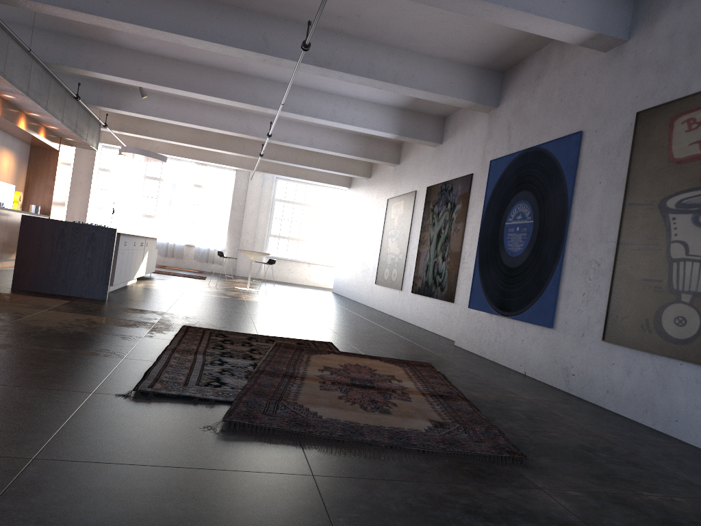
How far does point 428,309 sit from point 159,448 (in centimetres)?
845

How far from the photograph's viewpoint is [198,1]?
7609 mm

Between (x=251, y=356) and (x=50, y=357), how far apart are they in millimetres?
1620

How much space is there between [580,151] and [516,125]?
1729 millimetres

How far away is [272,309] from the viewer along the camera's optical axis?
33.7 feet

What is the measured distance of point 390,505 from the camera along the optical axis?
242cm

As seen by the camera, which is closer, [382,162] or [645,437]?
[645,437]

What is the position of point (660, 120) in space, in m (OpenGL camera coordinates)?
(2.45, 1.34, -5.22)

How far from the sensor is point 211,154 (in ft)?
61.6

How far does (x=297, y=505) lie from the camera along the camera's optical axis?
2.28 meters

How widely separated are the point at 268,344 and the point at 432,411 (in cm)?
251

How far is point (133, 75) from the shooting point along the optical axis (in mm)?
10133

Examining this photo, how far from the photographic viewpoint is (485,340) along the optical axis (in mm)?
7976

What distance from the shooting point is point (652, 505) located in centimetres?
290

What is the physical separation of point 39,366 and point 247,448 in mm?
1842

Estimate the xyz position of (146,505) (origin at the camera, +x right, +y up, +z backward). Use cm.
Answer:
(-79, -79, -208)

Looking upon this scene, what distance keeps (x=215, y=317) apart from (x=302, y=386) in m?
4.01

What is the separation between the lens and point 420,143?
38.4ft

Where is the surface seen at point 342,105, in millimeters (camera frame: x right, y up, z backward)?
(-615, 3094, -11010)

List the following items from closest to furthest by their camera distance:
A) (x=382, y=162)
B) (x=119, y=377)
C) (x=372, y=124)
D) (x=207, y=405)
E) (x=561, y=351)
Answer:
(x=207, y=405)
(x=119, y=377)
(x=561, y=351)
(x=372, y=124)
(x=382, y=162)

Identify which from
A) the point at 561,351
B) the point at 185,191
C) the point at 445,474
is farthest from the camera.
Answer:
the point at 185,191

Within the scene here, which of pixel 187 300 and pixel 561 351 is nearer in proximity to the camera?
pixel 561 351

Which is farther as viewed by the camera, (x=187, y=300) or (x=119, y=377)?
(x=187, y=300)
